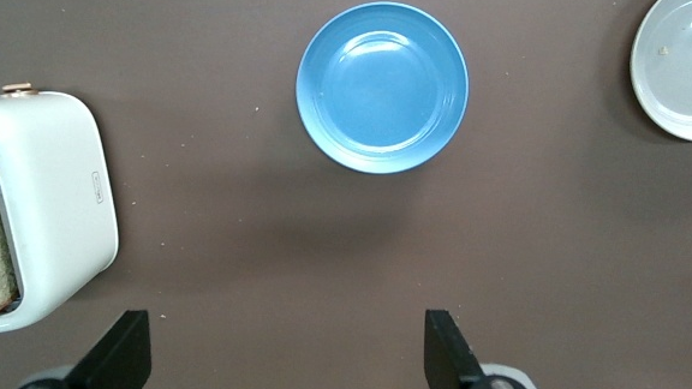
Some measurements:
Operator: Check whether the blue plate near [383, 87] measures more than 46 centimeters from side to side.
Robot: no
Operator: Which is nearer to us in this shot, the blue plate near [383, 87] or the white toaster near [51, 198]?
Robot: the white toaster
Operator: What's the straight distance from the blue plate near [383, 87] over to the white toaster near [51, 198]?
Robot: around 37.5 centimeters
